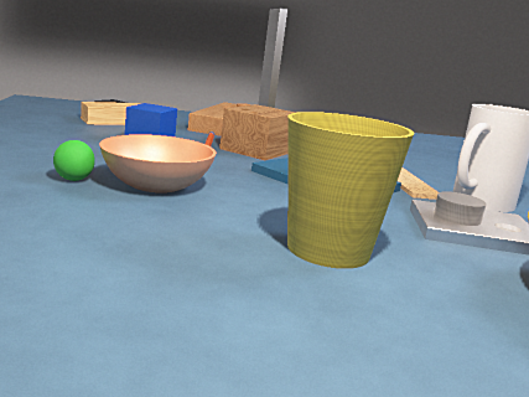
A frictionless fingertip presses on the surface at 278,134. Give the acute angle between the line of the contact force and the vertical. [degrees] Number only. 90
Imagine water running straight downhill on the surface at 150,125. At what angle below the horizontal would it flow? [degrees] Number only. 90
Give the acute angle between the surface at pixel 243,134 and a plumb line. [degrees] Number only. 0
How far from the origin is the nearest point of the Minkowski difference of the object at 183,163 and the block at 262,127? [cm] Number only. 13.9
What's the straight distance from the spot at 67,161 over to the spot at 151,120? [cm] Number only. 19.1
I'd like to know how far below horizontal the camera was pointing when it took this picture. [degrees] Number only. 17
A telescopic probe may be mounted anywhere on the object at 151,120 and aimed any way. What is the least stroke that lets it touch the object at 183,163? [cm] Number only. 9.0
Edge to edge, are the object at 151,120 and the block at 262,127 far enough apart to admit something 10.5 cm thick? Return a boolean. false
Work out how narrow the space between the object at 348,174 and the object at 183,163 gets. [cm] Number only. 10.5
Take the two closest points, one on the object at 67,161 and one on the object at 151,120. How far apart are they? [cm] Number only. 15.1
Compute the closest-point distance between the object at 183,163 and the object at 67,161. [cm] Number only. 0.8
